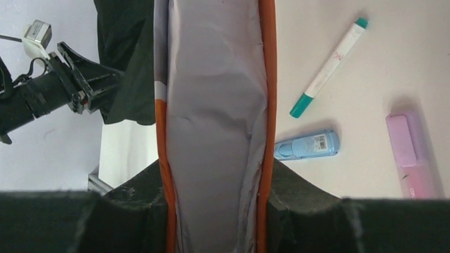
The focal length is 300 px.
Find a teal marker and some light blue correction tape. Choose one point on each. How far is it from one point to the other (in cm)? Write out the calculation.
Teal marker: pixel (331, 68), depth ≈ 30.7 cm
Light blue correction tape: pixel (307, 144), depth ≈ 31.4 cm
Difference across the image ≈ 8.3 cm
Depth difference = 31.4 − 30.7 = 0.7 cm
Total distance = √(difference across the image² + depth difference²) = √(8.3² + 0.7²) = 8.3 cm
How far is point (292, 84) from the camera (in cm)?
34.8
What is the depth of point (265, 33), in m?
0.08
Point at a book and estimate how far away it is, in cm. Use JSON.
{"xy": [213, 92], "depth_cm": 7.7}
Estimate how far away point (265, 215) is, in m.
0.07
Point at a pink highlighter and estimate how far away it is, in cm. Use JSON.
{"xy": [411, 155], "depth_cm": 24.3}
